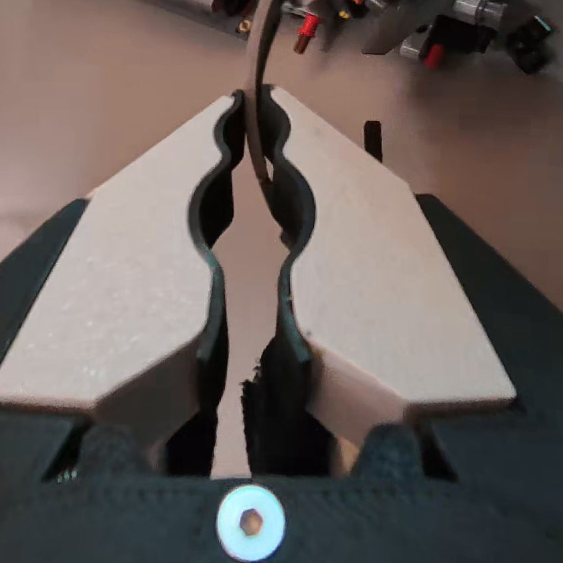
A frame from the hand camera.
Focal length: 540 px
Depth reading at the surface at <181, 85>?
Roughly 24.5 centimetres.
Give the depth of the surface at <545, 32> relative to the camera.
17.6 centimetres from the camera.
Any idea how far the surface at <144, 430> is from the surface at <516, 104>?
I'd say 17.3 centimetres.
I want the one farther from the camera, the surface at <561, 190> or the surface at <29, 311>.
The surface at <561, 190>, it's more distant.
